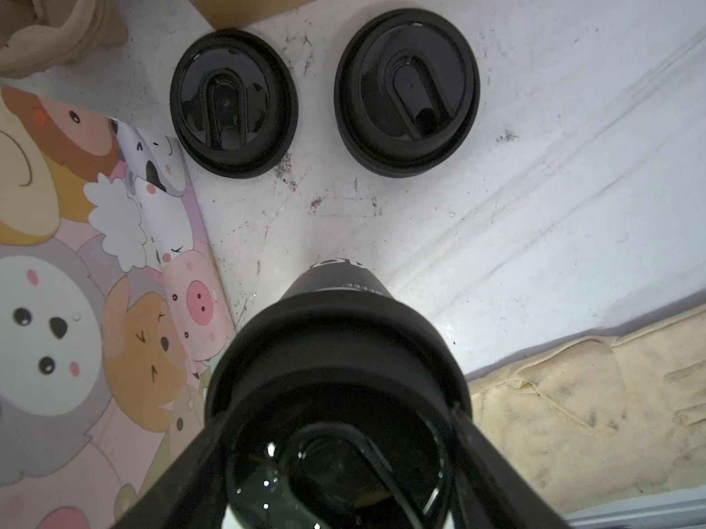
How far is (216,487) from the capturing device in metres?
0.079

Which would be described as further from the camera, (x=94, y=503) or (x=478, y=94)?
(x=478, y=94)

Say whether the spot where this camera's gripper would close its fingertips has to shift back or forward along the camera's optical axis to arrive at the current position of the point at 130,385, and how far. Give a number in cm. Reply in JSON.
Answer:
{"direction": "forward", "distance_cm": 3.1}

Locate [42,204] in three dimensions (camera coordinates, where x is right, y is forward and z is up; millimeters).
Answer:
(-117, 104, 21)

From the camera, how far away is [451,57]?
0.169 m

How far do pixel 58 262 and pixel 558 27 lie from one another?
0.292 meters

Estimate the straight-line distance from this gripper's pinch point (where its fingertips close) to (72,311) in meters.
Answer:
0.104

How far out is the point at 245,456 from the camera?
8.0 centimetres

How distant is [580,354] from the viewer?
0.739ft

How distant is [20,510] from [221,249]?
0.541ft

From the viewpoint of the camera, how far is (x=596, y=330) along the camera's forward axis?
234mm

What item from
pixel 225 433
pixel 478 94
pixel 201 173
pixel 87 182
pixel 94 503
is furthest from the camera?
pixel 201 173

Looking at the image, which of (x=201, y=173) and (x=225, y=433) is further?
(x=201, y=173)

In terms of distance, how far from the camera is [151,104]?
205 mm

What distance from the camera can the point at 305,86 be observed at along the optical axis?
20.1 cm

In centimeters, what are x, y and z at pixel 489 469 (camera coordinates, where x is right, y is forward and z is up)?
(3.0, 7.1, -4.3)

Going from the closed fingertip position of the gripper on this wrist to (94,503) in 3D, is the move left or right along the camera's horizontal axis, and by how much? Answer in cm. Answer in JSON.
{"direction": "left", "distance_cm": 8.4}

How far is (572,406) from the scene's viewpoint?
0.760 ft

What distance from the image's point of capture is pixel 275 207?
0.218 meters

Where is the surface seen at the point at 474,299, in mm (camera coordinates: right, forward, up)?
(90, 230, -24)

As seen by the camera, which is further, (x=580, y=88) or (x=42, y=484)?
(x=580, y=88)

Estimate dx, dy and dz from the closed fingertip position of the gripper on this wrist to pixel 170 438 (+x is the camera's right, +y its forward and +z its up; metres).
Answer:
(-0.084, 0.048, -0.033)

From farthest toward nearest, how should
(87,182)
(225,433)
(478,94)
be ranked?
(478,94) > (87,182) > (225,433)

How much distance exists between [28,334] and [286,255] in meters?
0.148

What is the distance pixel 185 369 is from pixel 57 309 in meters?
0.078

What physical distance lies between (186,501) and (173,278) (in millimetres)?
138

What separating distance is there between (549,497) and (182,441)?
0.931ft
